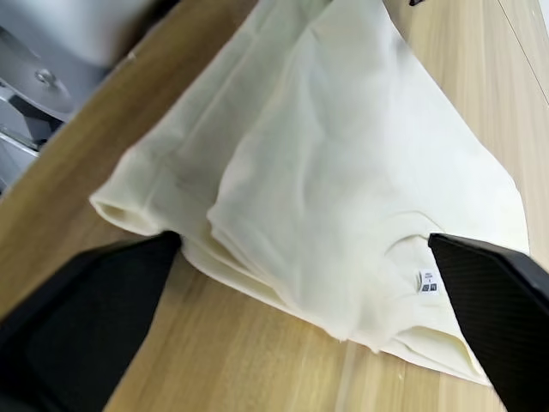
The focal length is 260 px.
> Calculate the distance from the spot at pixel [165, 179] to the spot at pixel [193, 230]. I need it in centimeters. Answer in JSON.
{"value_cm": 2.0}
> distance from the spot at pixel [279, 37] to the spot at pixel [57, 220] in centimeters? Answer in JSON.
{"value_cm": 12.8}
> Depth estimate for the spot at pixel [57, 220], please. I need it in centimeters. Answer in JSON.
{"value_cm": 8.5}
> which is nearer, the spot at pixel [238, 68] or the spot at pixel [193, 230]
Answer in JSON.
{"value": "spot at pixel [193, 230]"}
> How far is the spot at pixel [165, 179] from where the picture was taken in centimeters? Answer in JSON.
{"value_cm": 9.1}
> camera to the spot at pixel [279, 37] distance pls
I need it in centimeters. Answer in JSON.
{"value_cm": 13.4}
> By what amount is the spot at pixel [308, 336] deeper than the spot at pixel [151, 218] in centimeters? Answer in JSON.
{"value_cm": 4.3}
